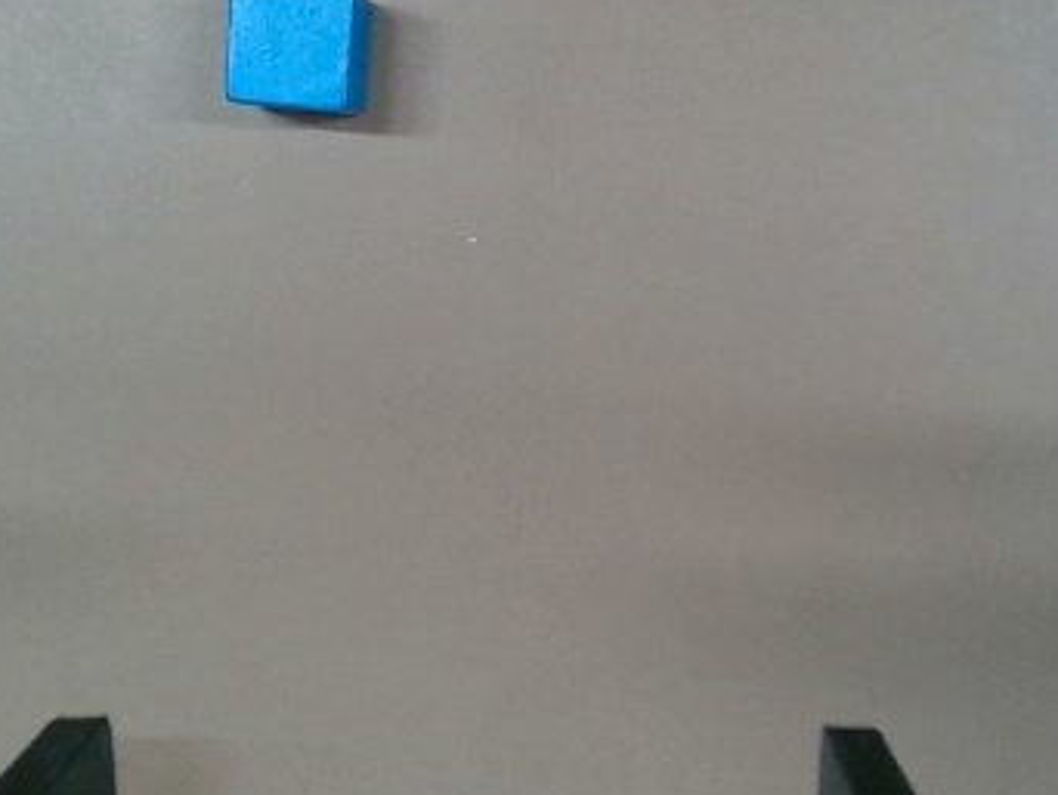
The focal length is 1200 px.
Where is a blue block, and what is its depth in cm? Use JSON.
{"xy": [298, 35], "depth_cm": 46.9}
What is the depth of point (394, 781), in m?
0.558
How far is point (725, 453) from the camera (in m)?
0.541
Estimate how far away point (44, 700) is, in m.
0.554
